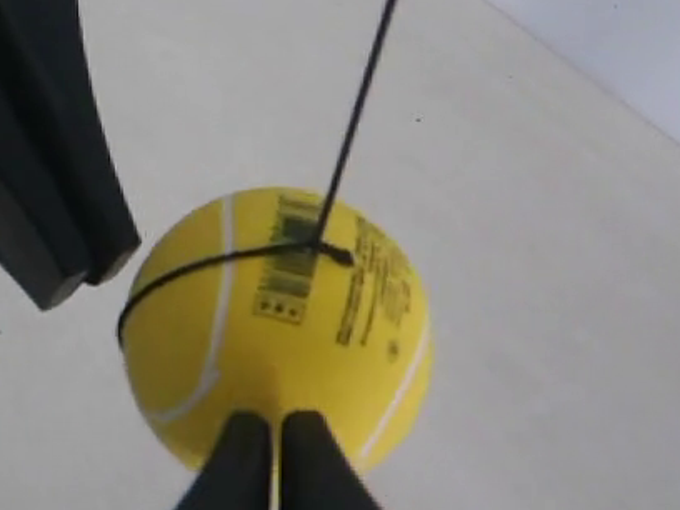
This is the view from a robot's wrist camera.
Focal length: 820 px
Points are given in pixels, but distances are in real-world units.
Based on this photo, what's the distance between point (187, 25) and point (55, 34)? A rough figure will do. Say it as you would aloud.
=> Fourteen inches
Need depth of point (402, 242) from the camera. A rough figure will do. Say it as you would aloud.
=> Fifteen inches
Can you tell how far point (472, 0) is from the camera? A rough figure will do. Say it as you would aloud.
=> Twenty-two inches
